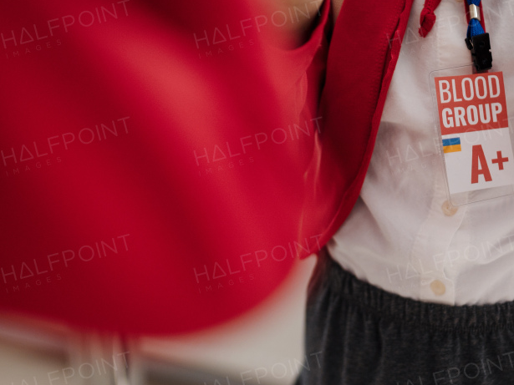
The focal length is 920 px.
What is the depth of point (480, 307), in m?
0.692
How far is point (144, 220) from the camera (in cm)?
38.6
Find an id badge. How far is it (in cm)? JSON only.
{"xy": [477, 132], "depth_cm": 66.6}
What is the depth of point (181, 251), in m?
0.393
